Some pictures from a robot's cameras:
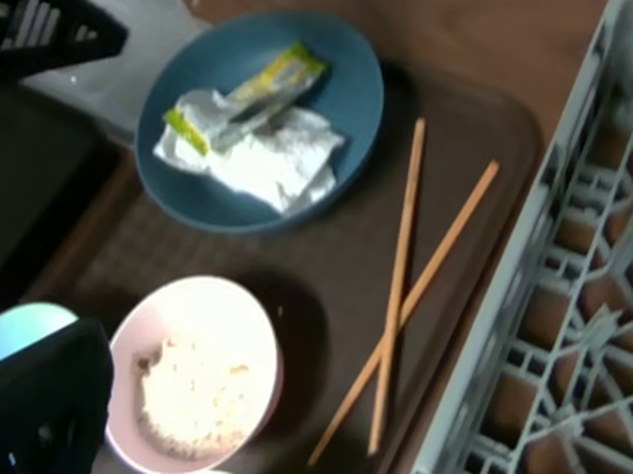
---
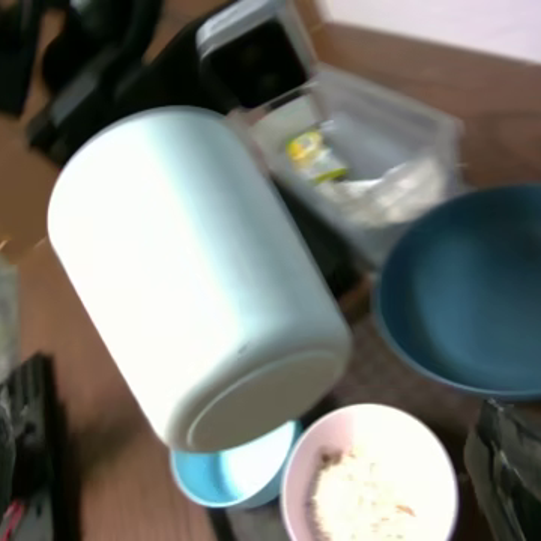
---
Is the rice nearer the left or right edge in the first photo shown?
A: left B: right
A

